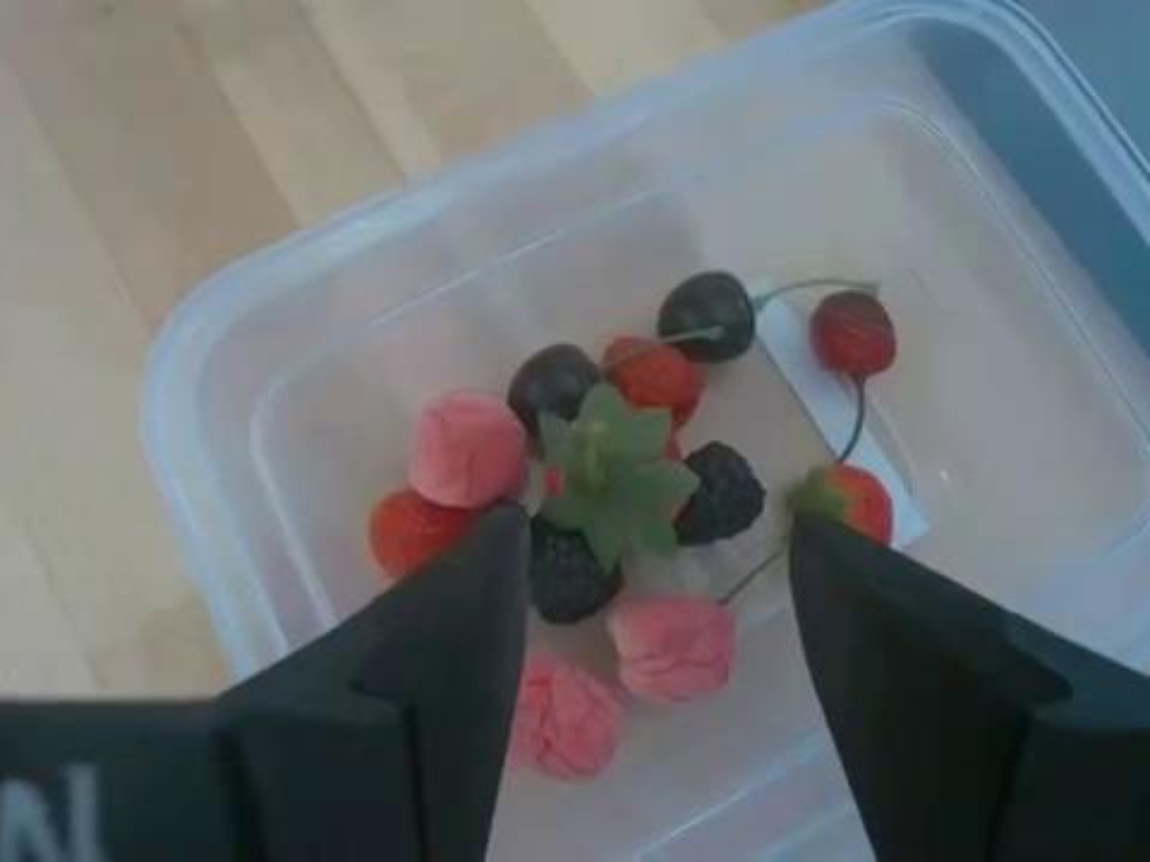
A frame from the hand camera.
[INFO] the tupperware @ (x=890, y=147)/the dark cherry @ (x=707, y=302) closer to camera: the dark cherry
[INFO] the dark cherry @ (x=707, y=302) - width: 2.3 centimetres
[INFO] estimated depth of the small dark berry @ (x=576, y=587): 17.5 centimetres
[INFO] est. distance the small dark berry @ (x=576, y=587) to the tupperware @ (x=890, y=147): 15.9 centimetres
